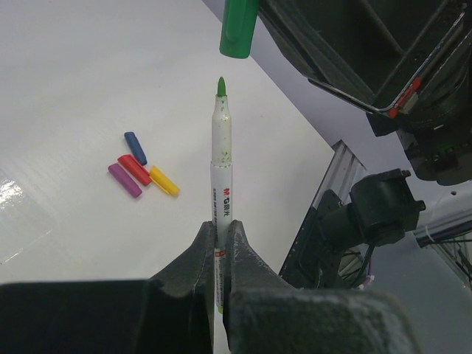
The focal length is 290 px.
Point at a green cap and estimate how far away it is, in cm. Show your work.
Position in the image: (240, 16)
Opposite edges: (222, 25), (254, 30)
Size in the image = √((254 - 222)² + (30 - 25)²) = 32 px
Real size ≈ 1.1 cm
Depth = focal length × real size / size in the image = 290 × 1.1 / 32 = 10.0 cm
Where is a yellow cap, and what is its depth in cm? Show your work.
Position in the image: (164, 184)
Opposite edges: (150, 170), (176, 194)
Size in the image = √((176 - 150)² + (194 - 170)²) = 35 px
Real size ≈ 4.0 cm
Depth = focal length × real size / size in the image = 290 × 4.0 / 35 = 33.1 cm
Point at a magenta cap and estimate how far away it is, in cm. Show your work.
Position in the image: (115, 169)
Opposite edges: (111, 165), (139, 195)
Size in the image = √((139 - 111)² + (195 - 165)²) = 41 px
Real size ≈ 4.2 cm
Depth = focal length × real size / size in the image = 290 × 4.2 / 41 = 29.7 cm
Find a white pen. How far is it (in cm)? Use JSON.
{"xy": [222, 164], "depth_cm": 12.3}
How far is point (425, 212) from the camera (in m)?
0.665
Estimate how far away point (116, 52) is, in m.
0.386
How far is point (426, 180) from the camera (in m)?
0.258
